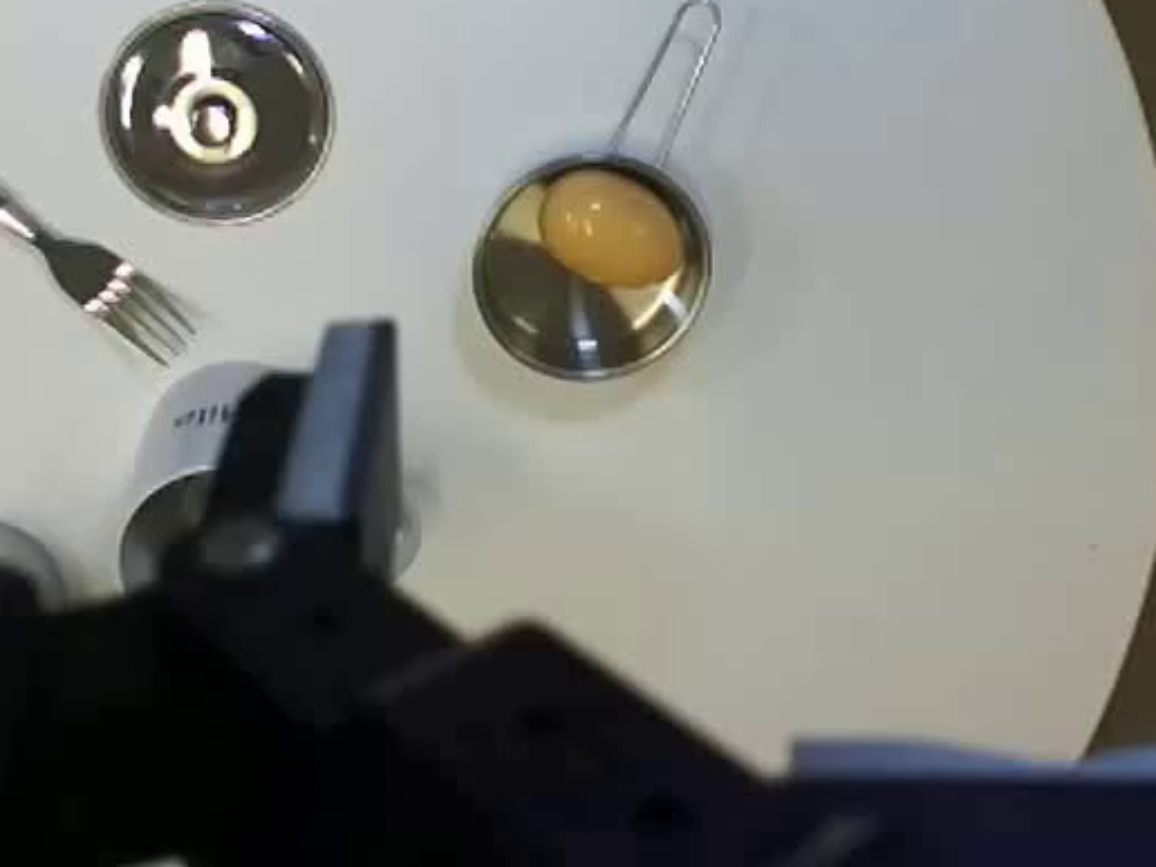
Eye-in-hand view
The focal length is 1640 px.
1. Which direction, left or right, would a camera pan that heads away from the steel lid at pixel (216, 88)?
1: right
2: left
1
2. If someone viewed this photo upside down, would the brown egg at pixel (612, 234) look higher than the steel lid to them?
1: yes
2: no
1
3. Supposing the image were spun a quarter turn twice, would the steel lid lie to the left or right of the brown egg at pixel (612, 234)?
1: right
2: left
1
